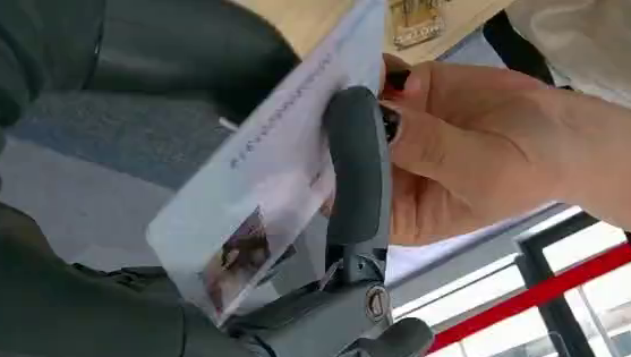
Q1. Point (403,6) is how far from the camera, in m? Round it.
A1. 0.5

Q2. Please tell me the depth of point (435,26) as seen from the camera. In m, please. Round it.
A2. 0.5

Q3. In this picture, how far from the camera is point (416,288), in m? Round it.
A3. 3.6

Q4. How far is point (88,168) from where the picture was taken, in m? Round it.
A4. 1.8

